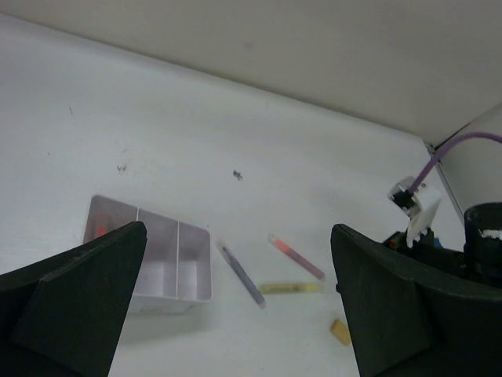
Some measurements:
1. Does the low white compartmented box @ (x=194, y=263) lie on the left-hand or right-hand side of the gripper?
left
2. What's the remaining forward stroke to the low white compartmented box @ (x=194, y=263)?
12.1 centimetres
